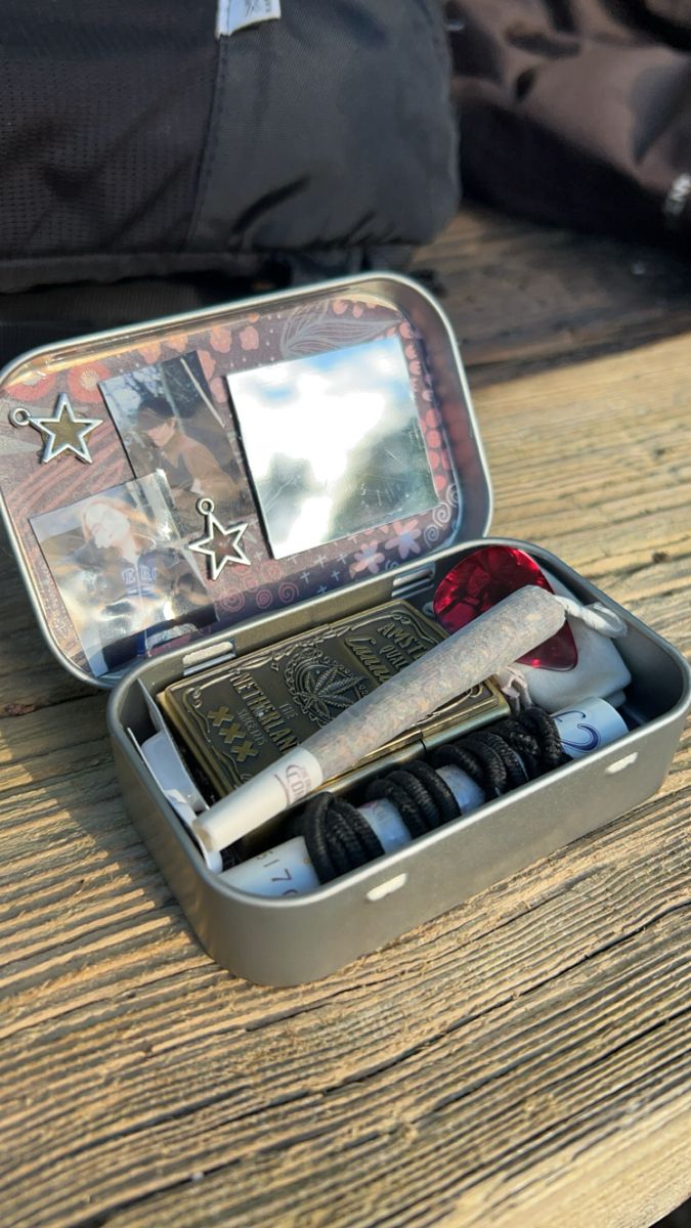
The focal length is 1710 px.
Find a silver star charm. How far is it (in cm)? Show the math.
Pixel: (60, 430)
Edge pixels: (10, 413), (85, 438)
Size in the image = √((85 - 10)² + (438 - 413)²) = 79 px
Actual size ≈ 1.4 cm
Depth = focal length · actual size / size in the image = 1710 · 1.4 / 79 = 30.3 cm
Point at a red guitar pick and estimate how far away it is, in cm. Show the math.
Pixel: (492, 589)
Edge pixels: (455, 566), (576, 656)
Size in the image = √((576 - 455)² + (656 - 566)²) = 151 px
Actual size ≈ 2.8 cm
Depth = focal length · actual size / size in the image = 1710 · 2.8 / 151 = 31.7 cm
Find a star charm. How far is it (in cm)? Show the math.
Pixel: (216, 545)
Edge pixels: (203, 498), (226, 561)
Size in the image = √((226 - 203)² + (561 - 498)²) = 67 px
Actual size ≈ 1.2 cm
Depth = focal length · actual size / size in the image = 1710 · 1.2 / 67 = 30.6 cm
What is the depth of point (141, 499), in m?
0.303
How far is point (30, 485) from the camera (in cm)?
29.4
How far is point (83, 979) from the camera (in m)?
0.269
